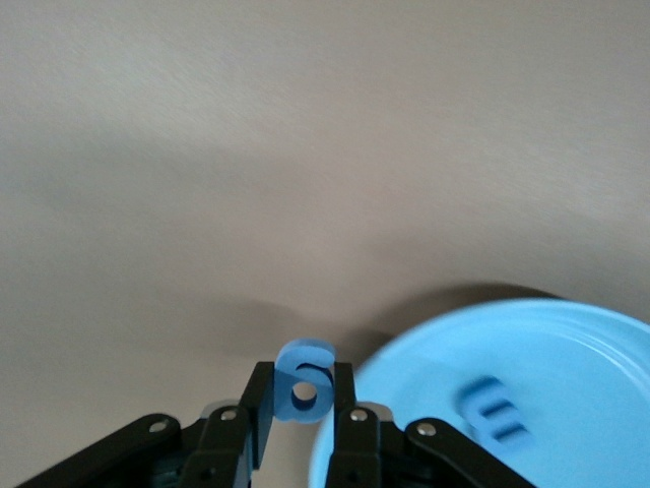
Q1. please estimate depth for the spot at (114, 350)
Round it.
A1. Approximately 21 centimeters.

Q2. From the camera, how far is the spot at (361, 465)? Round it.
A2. Approximately 9 centimeters.

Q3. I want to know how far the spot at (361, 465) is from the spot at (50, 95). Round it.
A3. Approximately 22 centimeters.

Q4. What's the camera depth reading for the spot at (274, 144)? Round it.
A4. Approximately 19 centimeters.

